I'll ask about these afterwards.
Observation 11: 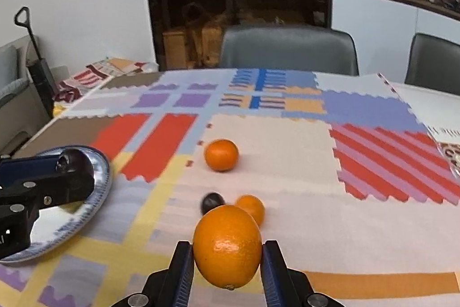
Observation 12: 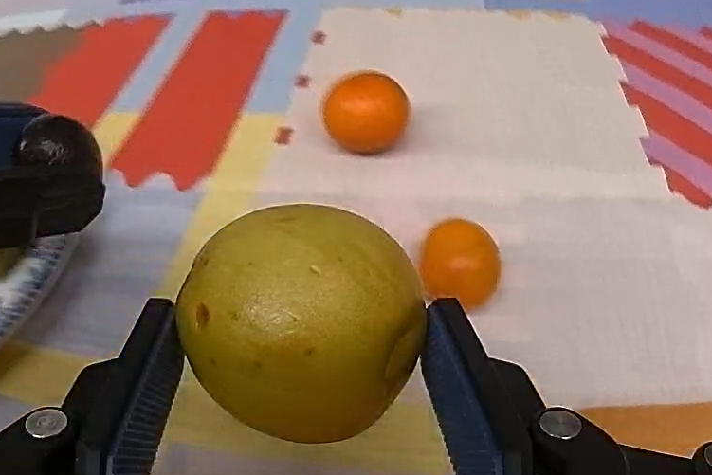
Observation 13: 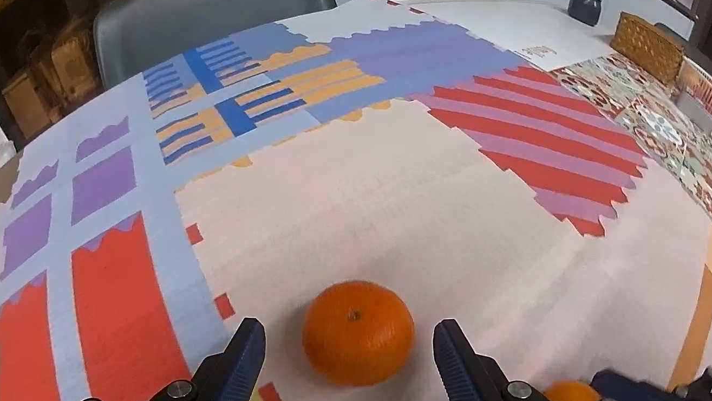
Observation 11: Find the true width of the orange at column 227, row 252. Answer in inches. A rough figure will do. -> About 1 inch across.
